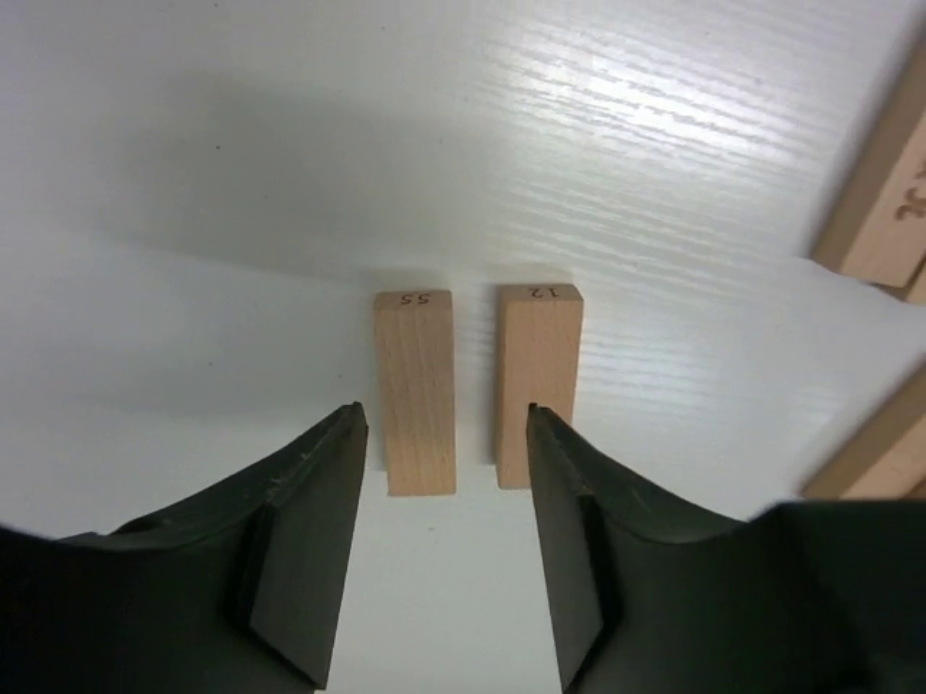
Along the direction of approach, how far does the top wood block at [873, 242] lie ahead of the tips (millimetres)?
50
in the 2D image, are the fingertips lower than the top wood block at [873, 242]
yes
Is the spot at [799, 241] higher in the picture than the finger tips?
yes
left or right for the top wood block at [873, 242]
right
